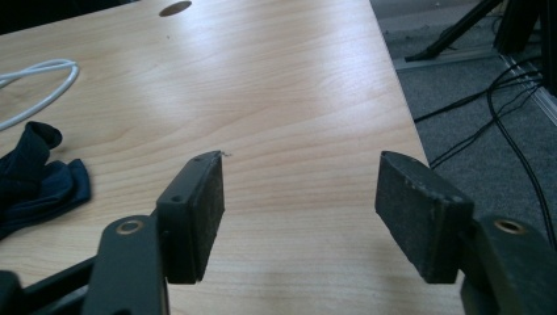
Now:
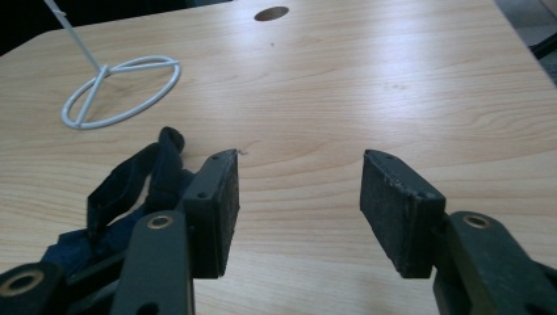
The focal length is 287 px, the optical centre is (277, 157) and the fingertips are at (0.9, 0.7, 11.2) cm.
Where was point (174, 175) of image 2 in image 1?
[38, 166]
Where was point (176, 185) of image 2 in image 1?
[40, 176]
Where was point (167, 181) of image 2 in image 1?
[26, 172]
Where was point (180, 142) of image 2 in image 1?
[55, 136]
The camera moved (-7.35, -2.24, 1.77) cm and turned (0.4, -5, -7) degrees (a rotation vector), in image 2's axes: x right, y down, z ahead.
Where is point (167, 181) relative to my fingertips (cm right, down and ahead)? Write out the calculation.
Same point in image 1: (26, 172)
Lens distortion: small
With the camera's turn undone = (26, 172) rotated by (-0.4, 5, 7) degrees = (67, 146)
Shift in x = 67 − 167 = -100 px
Pixels from centre = 67 − 277 = -210 px
Depth = (focal length × move right − pixels from centre × move ahead) ÷ shift = (287 × (-7.35) − (-210) × 1.77) ÷ (-100) = (-2109.45 − (-371.7)) ÷ (-100) = -1737.75 ÷ (-100) = 17.4 cm
Right of the camera = (x − centre x) × depth ÷ focal length = (167 − 277) × 17.4 ÷ 287 = -6.7 cm
Down from the camera = (y − centre y) × depth ÷ focal length = (181 − 157) × 17.4 ÷ 287 = 1.5 cm
Offset = (right, down, depth) − fingertips = (-6.7, 1.5, 17.4) − (0.9, 0.7, 11.2) = (-7.6, 0.8, 6.2) cm
Is that point where the fingertips would close? no
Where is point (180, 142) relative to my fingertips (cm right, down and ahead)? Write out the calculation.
Same point in image 1: (55, 136)
Lens distortion: small
With the camera's turn undone = (55, 136) rotated by (-0.4, 5, 7) degrees = (96, 115)
Shift in x = 96 − 180 = -84 px
Pixels from centre = 96 − 277 = -181 px
Depth = (focal length × move right − pixels from centre × move ahead) ÷ shift = (287 × (-7.35) − (-181) × 1.77) ÷ (-84) = (-2109.45 − (-320.37)) ÷ (-84) = -1789.08 ÷ (-84) = 21.3 cm
Right of the camera = (x − centre x) × depth ÷ focal length = (180 − 277) × 21.3 ÷ 287 = -7.2 cm
Down from the camera = (y − centre y) × depth ÷ focal length = (142 − 157) × 21.3 ÷ 287 = -1.1 cm
Offset = (right, down, depth) − fingertips = (-7.2, -1.1, 21.3) − (0.9, 0.7, 11.2) = (-8.1, -1.8, 10.1) cm
Is that point where the fingertips would close? no
